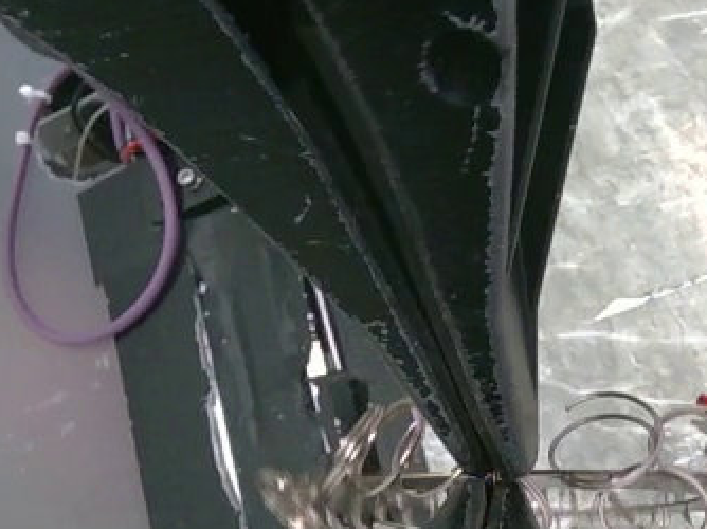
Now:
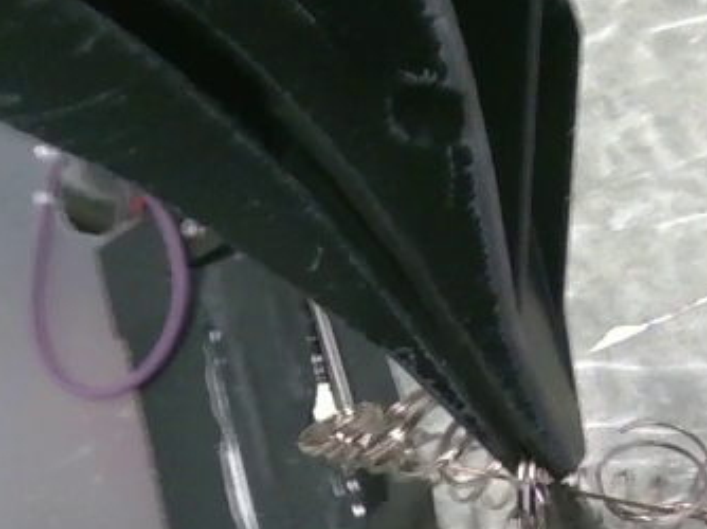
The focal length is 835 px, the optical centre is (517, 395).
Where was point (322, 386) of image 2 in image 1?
[315, 343]
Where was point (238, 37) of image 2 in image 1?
moved
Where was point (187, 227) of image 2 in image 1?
[184, 176]
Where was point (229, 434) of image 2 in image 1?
[215, 387]
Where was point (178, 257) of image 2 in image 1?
[171, 205]
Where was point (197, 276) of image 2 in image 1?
[188, 227]
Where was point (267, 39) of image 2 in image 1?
moved
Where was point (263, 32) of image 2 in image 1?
moved
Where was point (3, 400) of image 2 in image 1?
out of view
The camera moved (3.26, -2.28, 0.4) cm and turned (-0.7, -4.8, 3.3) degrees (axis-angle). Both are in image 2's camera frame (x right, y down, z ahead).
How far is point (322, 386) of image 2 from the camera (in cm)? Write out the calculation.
Same point in image 1: (315, 343)
Lens distortion: small
With the camera's turn undone = (315, 343) rotated by (0.7, 4.8, -3.3) degrees = (385, 343)
Disparity in x = 385 - 322 = 63 px
Pixels from centre = 385 - 517 = -132 px
Depth = (focal length × move right - pixels from centre × move ahead) / disparity = (835 × 3.26 - (-132) × 0.4) / 63 = (2722.1 - (-52.8)) / 63 = 2774.9 / 63 = 44.0 cm
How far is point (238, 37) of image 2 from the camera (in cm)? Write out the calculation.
Same point in image 1: it moved, so can't triangulate
Depth ≈ 7.2 cm
